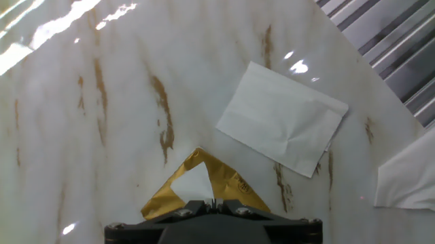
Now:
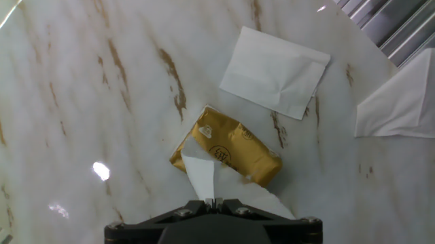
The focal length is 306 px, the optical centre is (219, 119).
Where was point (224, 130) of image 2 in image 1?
[216, 178]
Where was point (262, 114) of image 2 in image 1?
[263, 166]
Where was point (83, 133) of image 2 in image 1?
[41, 165]
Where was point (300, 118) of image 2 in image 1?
[310, 175]
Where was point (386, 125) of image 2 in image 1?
[412, 195]
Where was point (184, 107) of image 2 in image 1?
[170, 147]
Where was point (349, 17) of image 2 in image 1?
[371, 66]
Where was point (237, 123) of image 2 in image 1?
[233, 171]
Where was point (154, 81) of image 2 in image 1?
[140, 112]
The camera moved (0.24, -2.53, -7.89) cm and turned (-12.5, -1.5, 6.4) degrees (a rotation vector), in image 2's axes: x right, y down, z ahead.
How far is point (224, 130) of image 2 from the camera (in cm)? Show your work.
In image 1: (216, 178)
Lens distortion: small
Corrected for the turn = (216, 178) rotated by (12.5, 1.5, -6.4) degrees = (227, 110)
Disparity in y = 110 - 130 = -20 px
Pixels from centre = 110 - 119 = -9 px
Depth = (focal length × move down - pixels from centre × move ahead) / disparity = (306 × (-2.53) - (-9) × (-7.89)) / (-20) = (-774.18 - 71.01) / (-20) = -845.19 / (-20) = 42.3 cm
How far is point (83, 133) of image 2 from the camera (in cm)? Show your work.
In image 1: (41, 165)
Lens distortion: small
Corrected for the turn = (41, 165) rotated by (12.5, 1.5, -6.4) degrees = (57, 116)
Disparity in x = 57 - 83 = -26 px
Pixels from centre = 57 - 219 = -162 px
Depth = (focal length × move right - pixels from centre × move ahead) / disparity = (306 × 0.24 - (-162) × (-7.89)) / (-26) = (73.44 - 1278.18) / (-26) = -1204.74 / (-26) = 46.3 cm
